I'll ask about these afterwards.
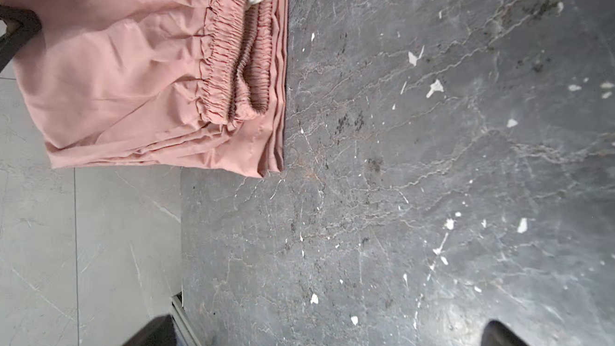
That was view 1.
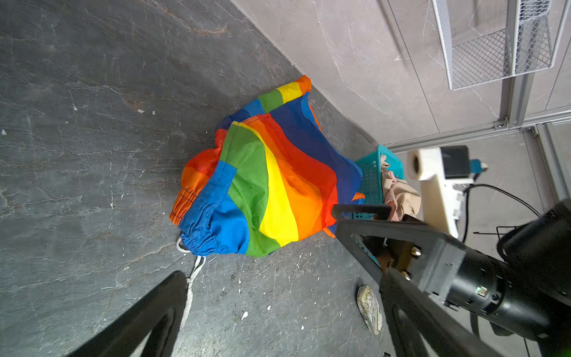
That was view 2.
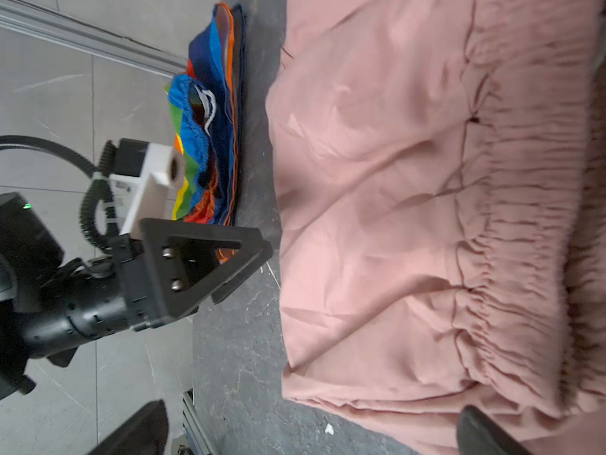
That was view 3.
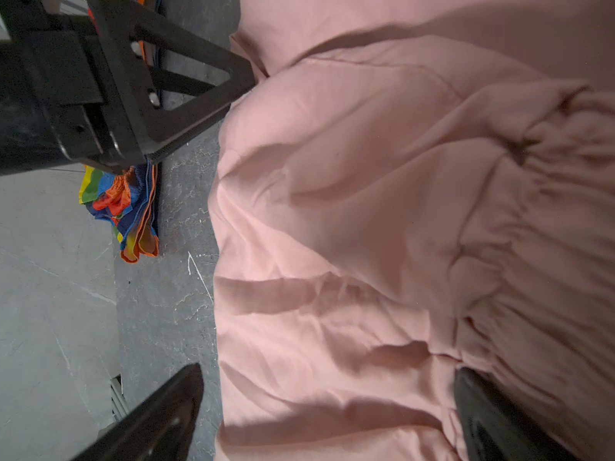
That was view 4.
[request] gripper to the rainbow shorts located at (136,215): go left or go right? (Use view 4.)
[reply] left
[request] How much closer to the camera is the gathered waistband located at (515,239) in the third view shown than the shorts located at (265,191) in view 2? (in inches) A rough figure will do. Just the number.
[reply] 5
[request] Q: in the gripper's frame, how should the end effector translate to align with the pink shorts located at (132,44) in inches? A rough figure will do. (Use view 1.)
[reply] left 7 / up 2
